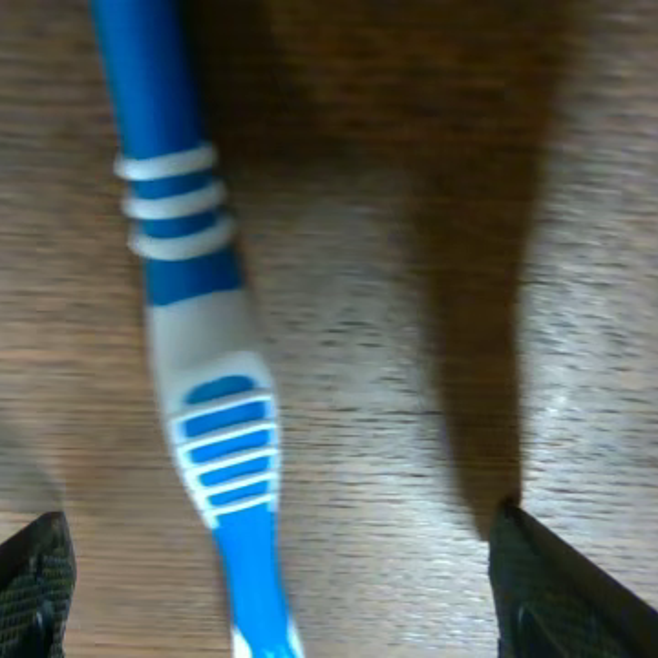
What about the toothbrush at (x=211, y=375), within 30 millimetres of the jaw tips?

No

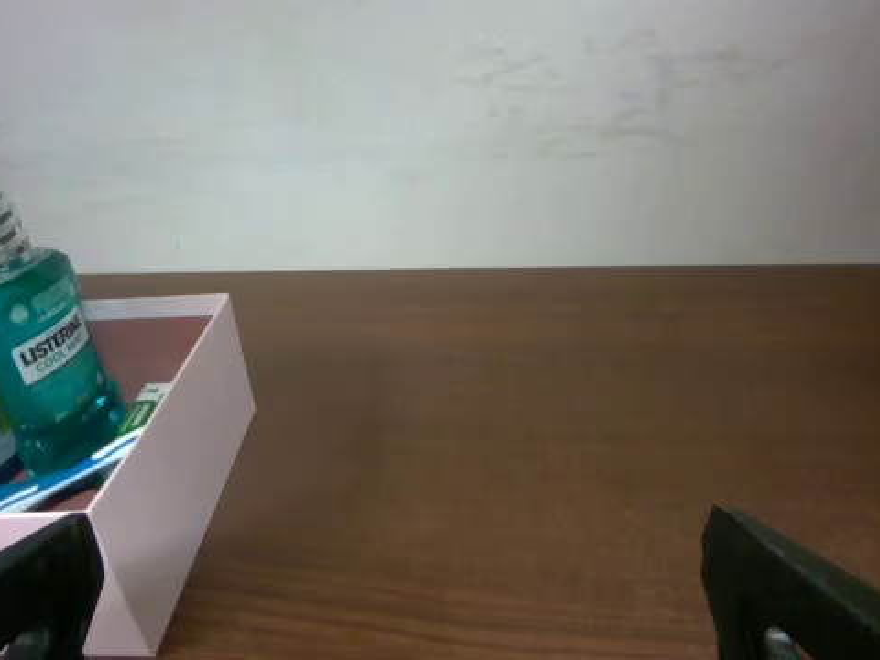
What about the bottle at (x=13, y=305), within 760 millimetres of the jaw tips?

Yes

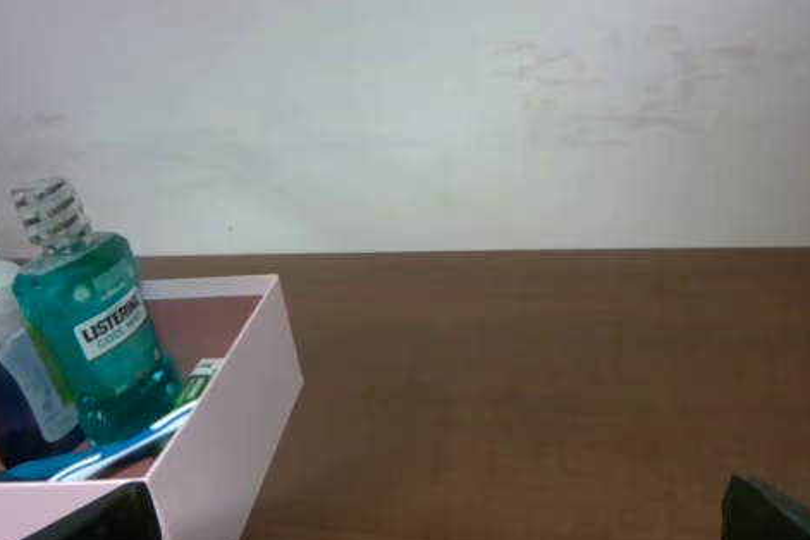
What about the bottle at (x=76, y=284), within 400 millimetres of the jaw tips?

Yes

